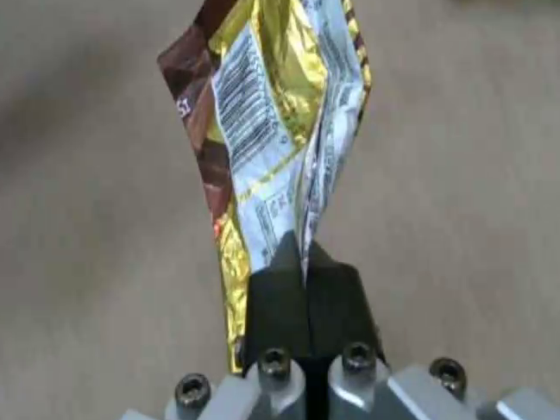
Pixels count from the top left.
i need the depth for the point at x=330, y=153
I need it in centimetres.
~12.0 centimetres.

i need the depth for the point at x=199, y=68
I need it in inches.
~6.3 inches.

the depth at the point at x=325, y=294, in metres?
~0.113 metres.

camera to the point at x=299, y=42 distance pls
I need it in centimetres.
~13.0 centimetres.

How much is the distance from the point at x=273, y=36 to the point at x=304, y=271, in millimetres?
~57 millimetres.

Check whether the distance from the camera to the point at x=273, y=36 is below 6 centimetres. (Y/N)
N.

